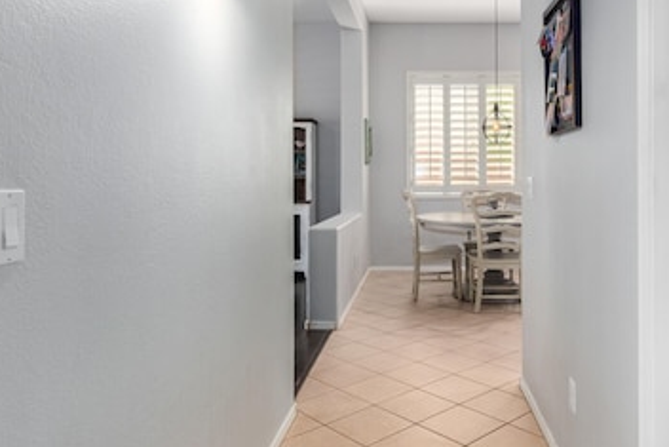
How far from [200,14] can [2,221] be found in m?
0.98

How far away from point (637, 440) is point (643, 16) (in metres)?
1.08

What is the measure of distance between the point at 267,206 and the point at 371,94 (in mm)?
4770

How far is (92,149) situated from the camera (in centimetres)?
121

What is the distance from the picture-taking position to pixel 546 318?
2732 mm

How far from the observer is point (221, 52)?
1.92 metres

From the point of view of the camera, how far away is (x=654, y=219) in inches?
59.1

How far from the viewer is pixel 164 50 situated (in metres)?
1.51

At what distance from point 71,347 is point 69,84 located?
0.45m

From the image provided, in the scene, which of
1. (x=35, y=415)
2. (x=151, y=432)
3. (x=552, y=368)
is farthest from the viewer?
(x=552, y=368)

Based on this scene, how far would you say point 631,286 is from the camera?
162 cm

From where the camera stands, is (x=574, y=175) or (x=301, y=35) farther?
(x=301, y=35)

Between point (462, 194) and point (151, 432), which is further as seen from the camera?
point (462, 194)

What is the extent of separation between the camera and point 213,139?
6.18 feet

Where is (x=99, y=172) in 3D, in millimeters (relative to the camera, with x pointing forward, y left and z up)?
(1243, 438, 101)

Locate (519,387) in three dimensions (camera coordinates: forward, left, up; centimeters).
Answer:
(345, -101, -87)

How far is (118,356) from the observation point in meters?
1.35

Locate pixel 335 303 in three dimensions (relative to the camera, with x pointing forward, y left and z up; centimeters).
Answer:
(480, -2, -58)

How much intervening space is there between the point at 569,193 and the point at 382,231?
16.2 feet

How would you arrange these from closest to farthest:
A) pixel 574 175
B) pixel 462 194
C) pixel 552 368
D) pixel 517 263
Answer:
pixel 574 175 < pixel 552 368 < pixel 517 263 < pixel 462 194

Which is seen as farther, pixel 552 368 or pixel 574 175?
pixel 552 368

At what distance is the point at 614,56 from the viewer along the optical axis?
1706mm

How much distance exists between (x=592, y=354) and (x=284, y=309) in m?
1.38
